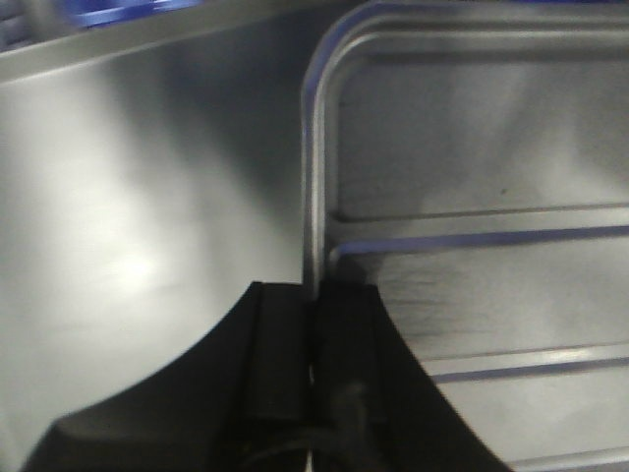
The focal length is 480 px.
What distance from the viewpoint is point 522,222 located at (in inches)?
5.10

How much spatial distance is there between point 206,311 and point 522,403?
134mm

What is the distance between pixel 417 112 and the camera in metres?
0.117

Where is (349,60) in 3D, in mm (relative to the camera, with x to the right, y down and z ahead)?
(10, -35, 110)

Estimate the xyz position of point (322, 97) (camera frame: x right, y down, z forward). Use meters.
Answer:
(0.005, -0.027, 0.112)

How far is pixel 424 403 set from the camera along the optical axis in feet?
0.241

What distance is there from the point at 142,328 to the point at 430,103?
0.170m

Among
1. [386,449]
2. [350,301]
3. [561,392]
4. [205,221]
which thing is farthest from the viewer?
[205,221]

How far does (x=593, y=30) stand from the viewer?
113 mm

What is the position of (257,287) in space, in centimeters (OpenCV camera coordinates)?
(-1.0, 1.7, 11.2)

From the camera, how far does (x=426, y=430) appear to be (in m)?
0.067

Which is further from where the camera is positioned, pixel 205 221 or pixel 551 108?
pixel 205 221

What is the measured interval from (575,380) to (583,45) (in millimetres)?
96

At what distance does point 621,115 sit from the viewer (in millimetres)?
123

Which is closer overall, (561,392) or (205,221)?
(561,392)

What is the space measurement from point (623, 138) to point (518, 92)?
0.104 ft

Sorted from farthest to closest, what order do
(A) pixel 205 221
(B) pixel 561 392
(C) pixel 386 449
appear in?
(A) pixel 205 221 → (B) pixel 561 392 → (C) pixel 386 449

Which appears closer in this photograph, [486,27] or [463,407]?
[486,27]

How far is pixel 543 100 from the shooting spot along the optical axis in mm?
119

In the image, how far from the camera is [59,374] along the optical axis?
0.228m

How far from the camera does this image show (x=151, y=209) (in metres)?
0.223

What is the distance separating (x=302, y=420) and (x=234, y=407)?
0.012 m

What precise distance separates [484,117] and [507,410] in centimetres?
8.9
